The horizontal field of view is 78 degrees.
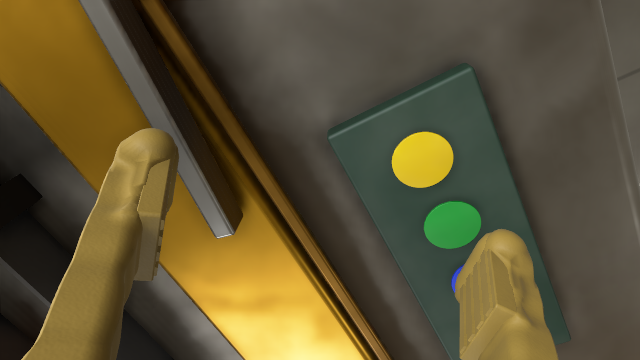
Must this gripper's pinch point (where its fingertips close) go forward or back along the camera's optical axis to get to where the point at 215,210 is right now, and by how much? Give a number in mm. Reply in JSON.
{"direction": "forward", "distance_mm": 28}

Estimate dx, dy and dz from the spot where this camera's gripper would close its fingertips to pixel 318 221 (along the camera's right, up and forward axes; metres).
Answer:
(-0.003, -0.011, 0.082)

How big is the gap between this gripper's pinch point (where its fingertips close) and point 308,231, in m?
0.052

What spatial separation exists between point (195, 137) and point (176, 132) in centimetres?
1.1

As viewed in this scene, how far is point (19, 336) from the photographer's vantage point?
0.862ft

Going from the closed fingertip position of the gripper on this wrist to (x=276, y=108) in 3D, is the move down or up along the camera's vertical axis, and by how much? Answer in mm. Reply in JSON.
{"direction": "up", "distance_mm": 46}

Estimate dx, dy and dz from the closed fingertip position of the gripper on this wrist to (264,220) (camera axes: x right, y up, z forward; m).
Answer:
(-0.028, -0.007, 0.049)

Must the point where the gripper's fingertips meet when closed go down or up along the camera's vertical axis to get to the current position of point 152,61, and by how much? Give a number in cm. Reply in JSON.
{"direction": "up", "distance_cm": 5.5}

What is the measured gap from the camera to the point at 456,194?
193 mm

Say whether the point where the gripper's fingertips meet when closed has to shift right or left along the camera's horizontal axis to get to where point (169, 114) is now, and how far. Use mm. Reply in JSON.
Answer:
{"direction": "left", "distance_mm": 58}

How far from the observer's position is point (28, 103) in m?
0.163

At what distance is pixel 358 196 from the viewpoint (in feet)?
0.685

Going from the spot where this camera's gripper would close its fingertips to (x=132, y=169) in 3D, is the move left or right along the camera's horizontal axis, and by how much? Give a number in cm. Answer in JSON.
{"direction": "left", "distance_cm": 5.3}

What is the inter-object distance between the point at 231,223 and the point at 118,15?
87mm

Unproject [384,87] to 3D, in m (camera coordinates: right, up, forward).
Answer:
(0.030, 0.043, 0.182)

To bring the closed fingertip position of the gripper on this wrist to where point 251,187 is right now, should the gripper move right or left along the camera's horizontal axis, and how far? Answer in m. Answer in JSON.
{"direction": "left", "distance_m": 0.033}

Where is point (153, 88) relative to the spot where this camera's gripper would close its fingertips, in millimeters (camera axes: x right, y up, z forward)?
(-62, 44, 6)

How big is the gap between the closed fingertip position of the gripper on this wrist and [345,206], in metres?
0.077

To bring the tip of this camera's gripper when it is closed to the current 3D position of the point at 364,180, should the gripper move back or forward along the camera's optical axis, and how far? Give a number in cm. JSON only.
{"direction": "forward", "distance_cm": 5.6}
